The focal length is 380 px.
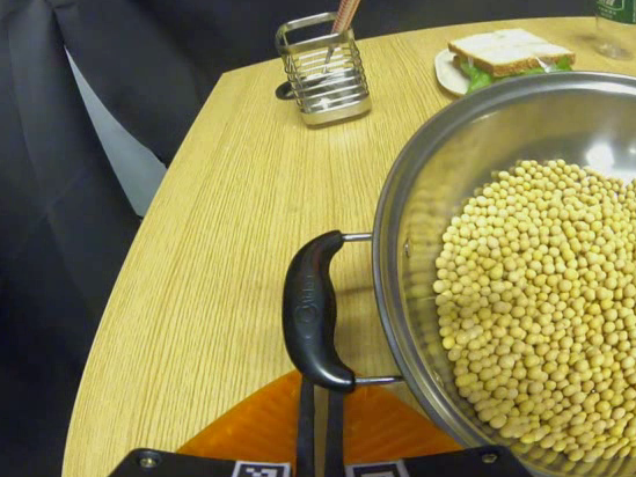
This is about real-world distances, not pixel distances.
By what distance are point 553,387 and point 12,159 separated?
0.635 metres

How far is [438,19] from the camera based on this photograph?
43.0cm

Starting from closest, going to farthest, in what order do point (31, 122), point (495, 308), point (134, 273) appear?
point (495, 308), point (134, 273), point (31, 122)

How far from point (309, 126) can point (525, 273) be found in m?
0.244

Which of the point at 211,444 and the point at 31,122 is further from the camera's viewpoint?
the point at 31,122

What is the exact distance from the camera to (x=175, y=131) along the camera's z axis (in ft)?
1.860

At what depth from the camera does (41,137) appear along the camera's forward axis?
41.7 centimetres

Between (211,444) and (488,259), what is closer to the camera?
(211,444)

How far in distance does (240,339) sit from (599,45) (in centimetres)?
56.0

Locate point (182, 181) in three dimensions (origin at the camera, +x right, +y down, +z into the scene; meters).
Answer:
(-0.124, -0.057, 0.315)

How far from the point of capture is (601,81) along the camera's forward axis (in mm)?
160

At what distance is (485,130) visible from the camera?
0.182 m

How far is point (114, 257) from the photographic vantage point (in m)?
0.557

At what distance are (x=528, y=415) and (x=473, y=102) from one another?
0.585 feet

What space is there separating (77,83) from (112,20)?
0.133 meters

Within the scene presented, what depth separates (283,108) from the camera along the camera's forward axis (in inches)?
14.30

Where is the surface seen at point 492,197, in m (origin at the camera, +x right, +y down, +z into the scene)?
(0.101, -0.024, 0.193)

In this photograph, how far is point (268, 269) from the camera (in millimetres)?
225

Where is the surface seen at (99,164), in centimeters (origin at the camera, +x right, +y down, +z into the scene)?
(-35.9, -12.6, 51.2)

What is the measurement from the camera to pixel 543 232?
171mm

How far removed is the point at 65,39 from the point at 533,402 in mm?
717

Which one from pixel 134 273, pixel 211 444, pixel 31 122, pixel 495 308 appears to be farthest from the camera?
pixel 31 122

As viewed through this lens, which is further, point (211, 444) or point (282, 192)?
point (282, 192)
